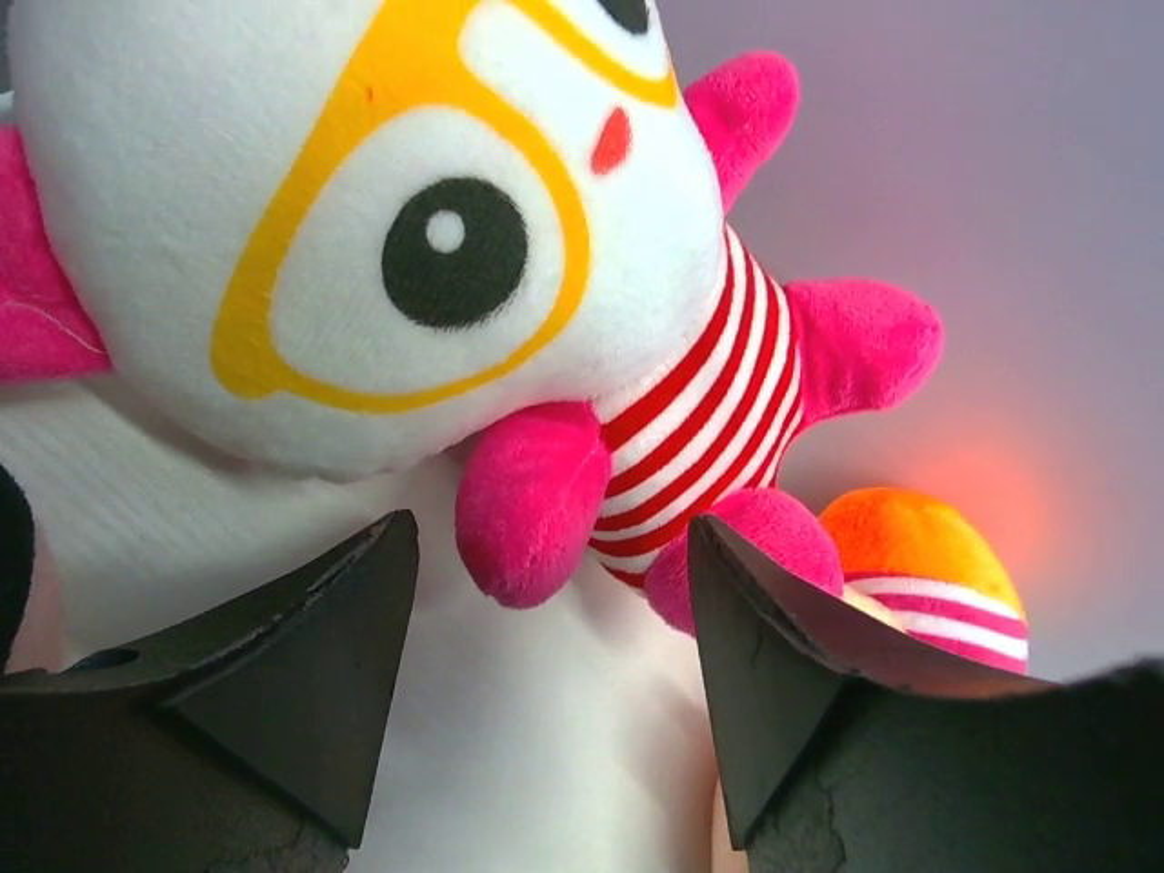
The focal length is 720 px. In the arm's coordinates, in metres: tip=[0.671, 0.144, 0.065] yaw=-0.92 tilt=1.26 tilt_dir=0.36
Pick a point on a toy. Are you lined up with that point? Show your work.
Toy: at (341, 231)
Going straight down, the gripper lands at: (457, 543)
Offset right in the image ≈ -0.061 m
Offset up in the image ≈ 0.030 m
Image right, in the arm's axes = (cos(yaw), sin(yaw)) = (cos(-0.92), sin(-0.92)) = (0.606, -0.796)
Image up, in the arm's axes = (-sin(yaw), cos(yaw)) = (0.796, 0.606)
Move = offset right × image right + offset up × image up = -0.061 × (0.606, -0.796) + 0.030 × (0.796, 0.606) = (-0.013, 0.067) m
Goal = tip + move = (0.671, 0.144) + (-0.013, 0.067) = (0.658, 0.211) m
Distance to move = √((-0.013)² + 0.067²) = 0.068 m
Lined up (within 0.02 m)? 0.068 ≥ 0.02, so no
